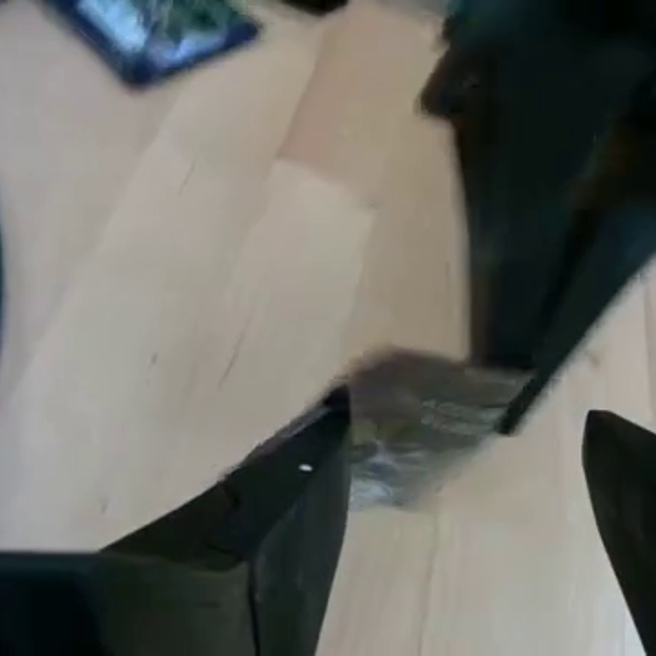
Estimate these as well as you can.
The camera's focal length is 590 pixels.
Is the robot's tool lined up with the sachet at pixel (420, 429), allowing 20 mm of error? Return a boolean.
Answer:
True
